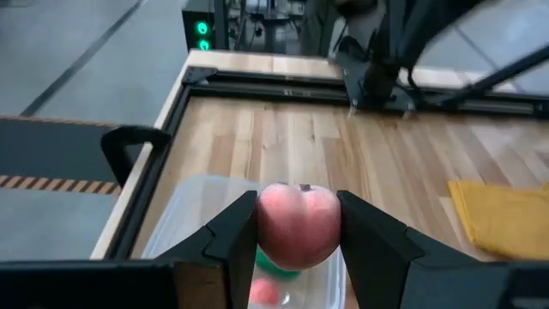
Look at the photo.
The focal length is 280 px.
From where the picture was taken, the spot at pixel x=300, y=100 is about 21.4 inches away.
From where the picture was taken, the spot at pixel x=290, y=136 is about 18.8 inches away.
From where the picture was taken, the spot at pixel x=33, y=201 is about 51.7 inches away.
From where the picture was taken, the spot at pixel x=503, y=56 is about 109.2 inches away.
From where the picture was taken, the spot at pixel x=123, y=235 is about 12.6 inches away.
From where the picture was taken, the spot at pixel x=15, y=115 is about 68.3 inches away.
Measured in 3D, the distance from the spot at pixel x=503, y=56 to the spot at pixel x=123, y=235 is 144.0 inches.
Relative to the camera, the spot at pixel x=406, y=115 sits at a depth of 20.9 inches.
